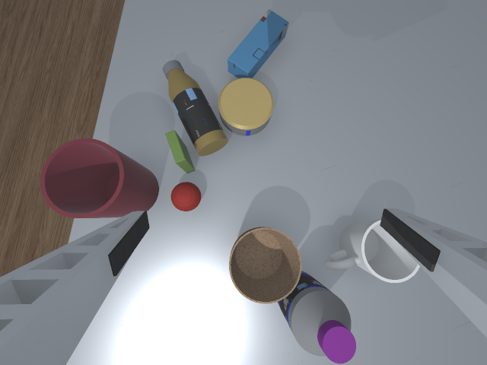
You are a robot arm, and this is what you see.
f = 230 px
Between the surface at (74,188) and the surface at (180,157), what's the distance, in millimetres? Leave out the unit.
132
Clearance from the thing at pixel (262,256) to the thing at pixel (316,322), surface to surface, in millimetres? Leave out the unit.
4
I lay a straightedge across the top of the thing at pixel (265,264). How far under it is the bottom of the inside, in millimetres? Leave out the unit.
76
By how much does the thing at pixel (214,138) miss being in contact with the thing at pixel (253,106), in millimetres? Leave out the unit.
8
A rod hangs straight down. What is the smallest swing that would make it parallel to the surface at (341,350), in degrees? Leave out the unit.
90
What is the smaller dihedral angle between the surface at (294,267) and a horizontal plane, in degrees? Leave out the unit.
89
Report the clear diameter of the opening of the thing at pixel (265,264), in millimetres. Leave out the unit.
81
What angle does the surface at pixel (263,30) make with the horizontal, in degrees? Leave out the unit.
0
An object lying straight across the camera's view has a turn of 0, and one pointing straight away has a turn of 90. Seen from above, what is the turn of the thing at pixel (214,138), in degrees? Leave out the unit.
62
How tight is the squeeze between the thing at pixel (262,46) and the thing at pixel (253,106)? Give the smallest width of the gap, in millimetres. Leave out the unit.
7
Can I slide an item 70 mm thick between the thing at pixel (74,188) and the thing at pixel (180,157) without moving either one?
No.
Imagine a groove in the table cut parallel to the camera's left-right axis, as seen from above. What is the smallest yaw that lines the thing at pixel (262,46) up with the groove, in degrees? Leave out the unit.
54
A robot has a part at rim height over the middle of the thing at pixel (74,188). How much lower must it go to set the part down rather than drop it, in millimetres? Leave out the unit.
110
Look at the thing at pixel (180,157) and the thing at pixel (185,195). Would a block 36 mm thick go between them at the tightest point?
No.
